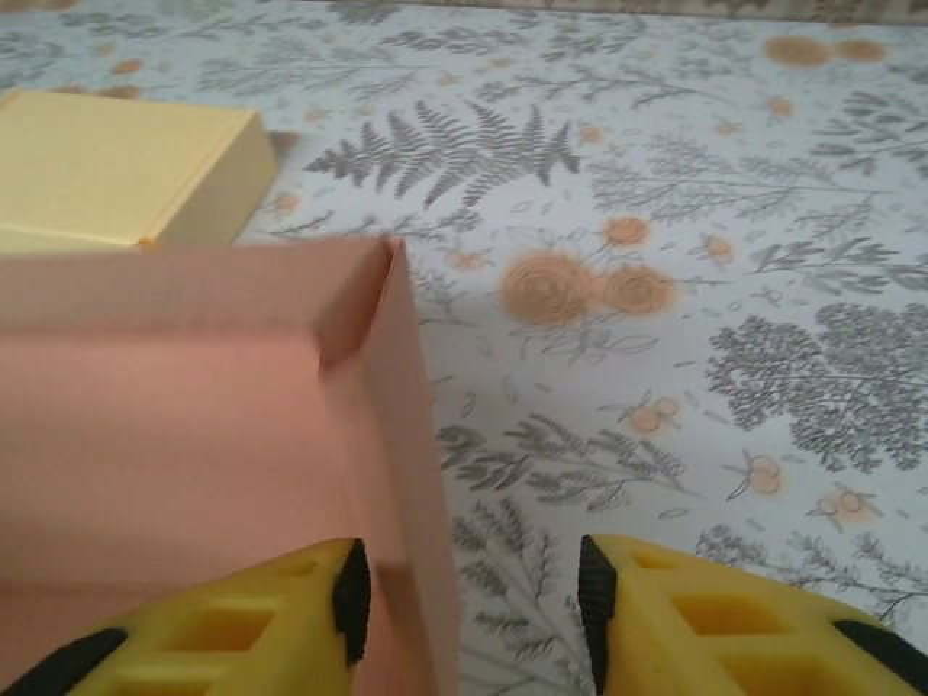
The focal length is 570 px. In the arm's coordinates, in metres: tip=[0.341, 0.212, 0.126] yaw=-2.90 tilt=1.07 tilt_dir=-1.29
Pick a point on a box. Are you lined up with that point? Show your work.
Box: pixel (102, 174)
Going straight down, the gripper lands at: (497, 659)
Gap right in the picture ≈ -0.180 m
Gap up in the picture ≈ 0.202 m
Picture right, in the arm's axes = (cos(yaw), sin(yaw)) = (cos(-2.90), sin(-2.90)) = (-0.971, -0.239)
Picture up, in the arm's axes = (-sin(yaw), cos(yaw)) = (0.239, -0.971)
Move = gap right × picture right + gap up × picture up = -0.180 × (-0.971, -0.239) + 0.202 × (0.239, -0.971) = (0.223, -0.153) m
Goal = tip + move = (0.341, 0.212) + (0.223, -0.153) = (0.564, 0.059) m
Distance to move = √(0.223² + (-0.153)²) = 0.270 m
Lined up (within 0.02 m)? 0.270 ≥ 0.02, so no
